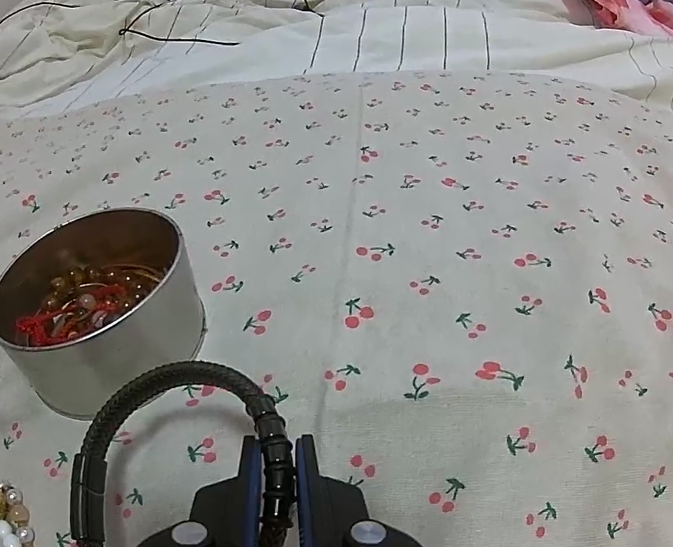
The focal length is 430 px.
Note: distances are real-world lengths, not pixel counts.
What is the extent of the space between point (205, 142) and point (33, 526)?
30.3 centimetres

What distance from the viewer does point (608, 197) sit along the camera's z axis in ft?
0.788

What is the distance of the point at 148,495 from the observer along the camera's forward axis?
131mm

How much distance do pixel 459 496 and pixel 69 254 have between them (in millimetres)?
217

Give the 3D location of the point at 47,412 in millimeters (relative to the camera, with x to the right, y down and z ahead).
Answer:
(-131, 59, 156)

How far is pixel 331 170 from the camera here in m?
0.286

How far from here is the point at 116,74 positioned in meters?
0.565

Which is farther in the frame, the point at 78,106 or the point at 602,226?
the point at 78,106

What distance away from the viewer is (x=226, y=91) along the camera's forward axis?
0.421 meters

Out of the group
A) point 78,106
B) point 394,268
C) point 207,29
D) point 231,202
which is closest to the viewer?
point 394,268

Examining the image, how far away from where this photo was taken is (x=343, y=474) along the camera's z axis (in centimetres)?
13.4

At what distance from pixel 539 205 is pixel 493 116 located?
0.134 metres

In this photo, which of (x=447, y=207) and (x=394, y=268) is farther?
(x=447, y=207)

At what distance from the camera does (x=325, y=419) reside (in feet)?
0.487

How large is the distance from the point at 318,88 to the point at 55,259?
0.943ft

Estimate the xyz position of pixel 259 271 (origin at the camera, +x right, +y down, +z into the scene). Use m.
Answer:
(-0.039, -0.001, 0.217)

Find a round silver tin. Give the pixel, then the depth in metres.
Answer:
(107, 366), 0.145 metres

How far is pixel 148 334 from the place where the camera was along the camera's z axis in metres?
0.153

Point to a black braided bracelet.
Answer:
[164, 383]
